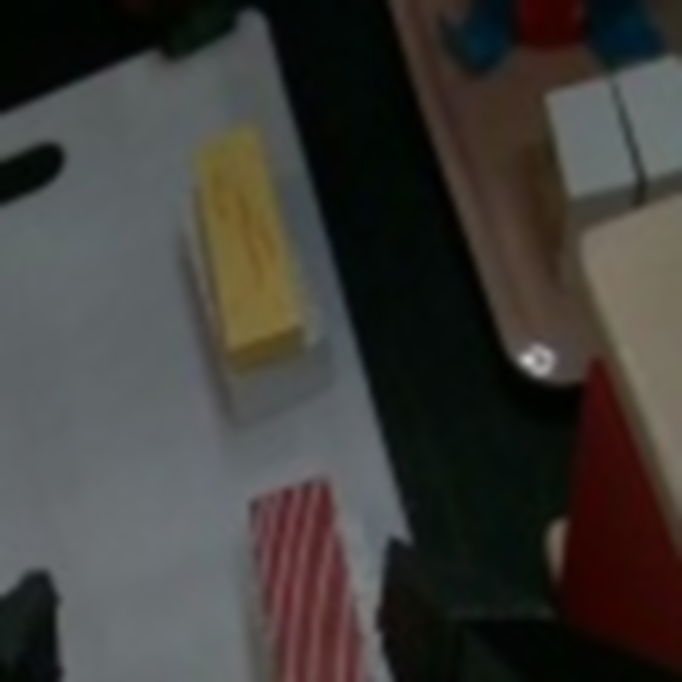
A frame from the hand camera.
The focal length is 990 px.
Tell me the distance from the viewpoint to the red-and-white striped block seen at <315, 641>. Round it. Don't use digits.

eleven inches

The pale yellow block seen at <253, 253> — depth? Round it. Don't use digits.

fourteen inches

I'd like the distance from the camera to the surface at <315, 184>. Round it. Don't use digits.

sixteen inches

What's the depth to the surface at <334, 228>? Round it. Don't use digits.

fifteen inches

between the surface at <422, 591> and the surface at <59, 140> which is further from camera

the surface at <59, 140>

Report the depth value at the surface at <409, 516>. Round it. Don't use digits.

thirteen inches

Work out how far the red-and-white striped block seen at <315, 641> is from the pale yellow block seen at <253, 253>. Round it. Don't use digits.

four inches

